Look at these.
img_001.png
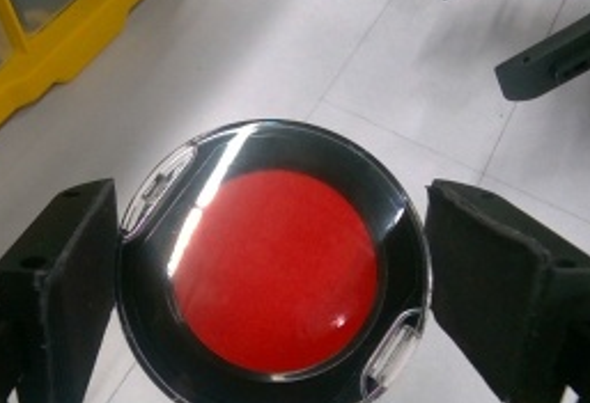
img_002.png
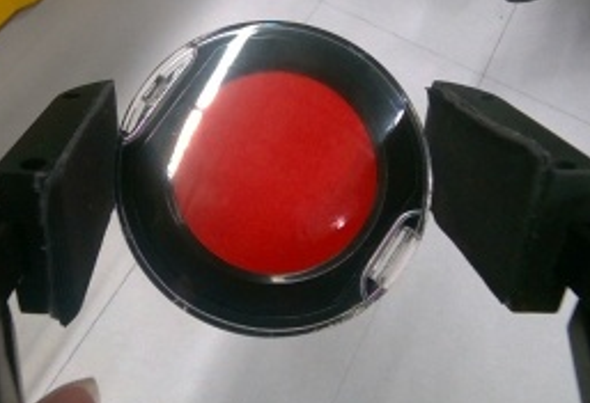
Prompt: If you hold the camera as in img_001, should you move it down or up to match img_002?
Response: Down

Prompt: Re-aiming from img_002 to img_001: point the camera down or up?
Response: Up

